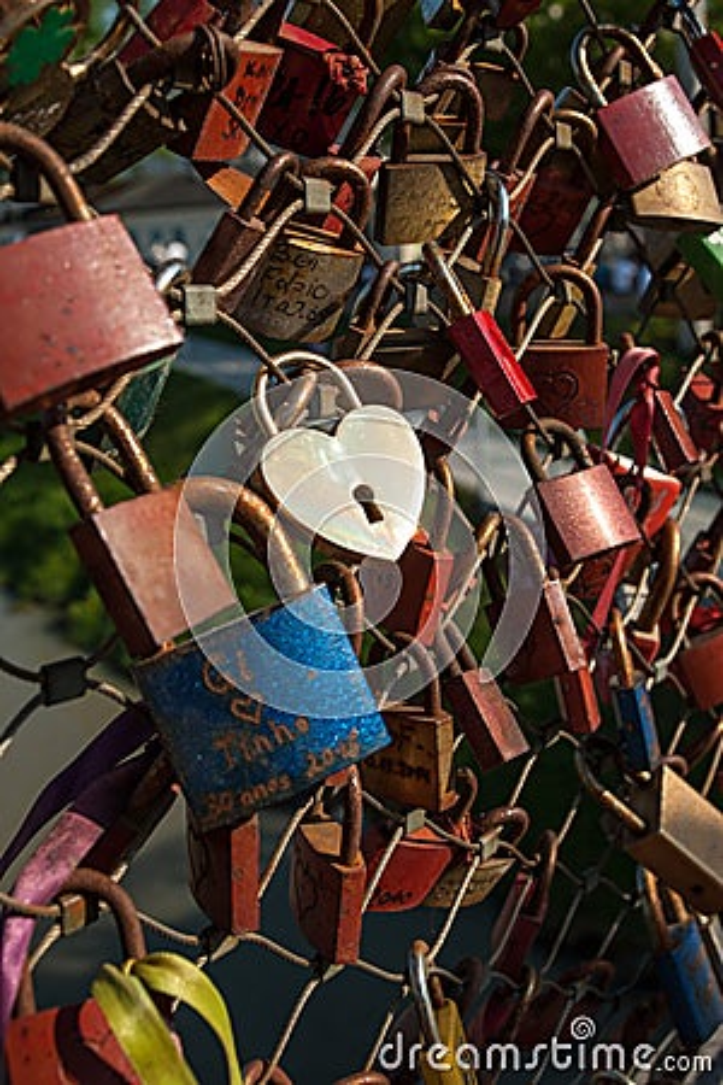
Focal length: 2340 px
Before I go further, how long is the padlock shackle @ (249,522) (centimeters)? Number only. Answer: 3.6
Before I go further, how long is the tiny padlock @ (331,878) (centimeters)? Number only. Answer: 5.2
Before I go further, how long is the heart-shaped white padlock @ (345,471) (centimeters)? Number only. Answer: 5.3
The blue padlock @ (261,685): how wide (centimeters)? Number only. Answer: 5.0
What width must the gripper clear to close on the heart-shaped white padlock @ (345,471) (centimeters)? Number only. Answer: 3.5
